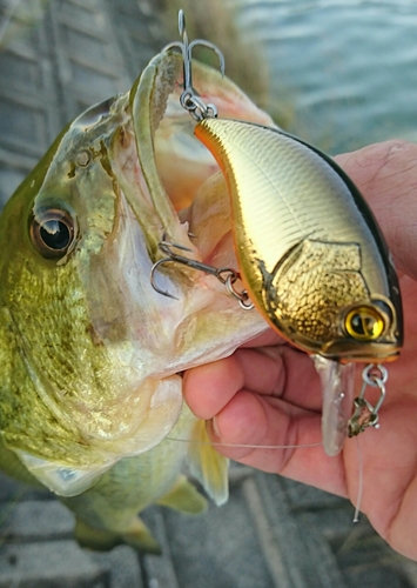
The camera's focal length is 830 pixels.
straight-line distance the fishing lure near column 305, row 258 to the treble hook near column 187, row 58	6.1 centimetres.
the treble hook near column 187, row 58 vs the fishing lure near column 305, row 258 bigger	The fishing lure.
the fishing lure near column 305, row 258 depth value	15.9 centimetres.
